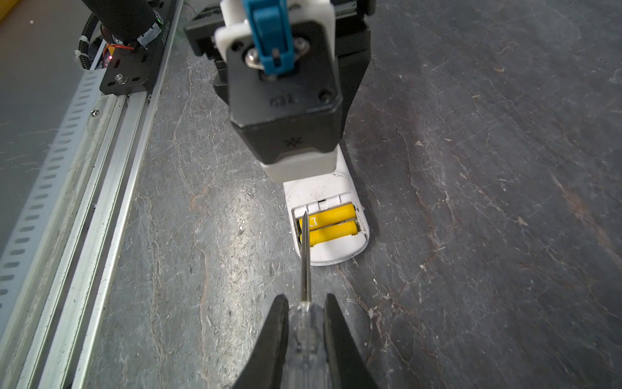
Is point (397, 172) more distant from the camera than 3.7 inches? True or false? True
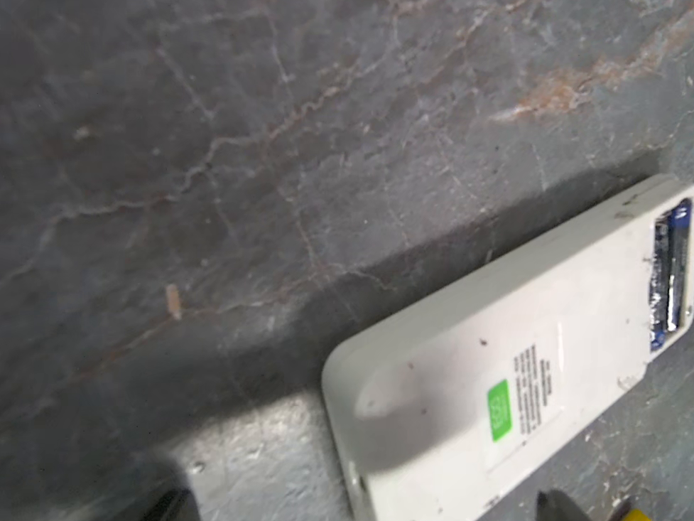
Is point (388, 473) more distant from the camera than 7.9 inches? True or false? False
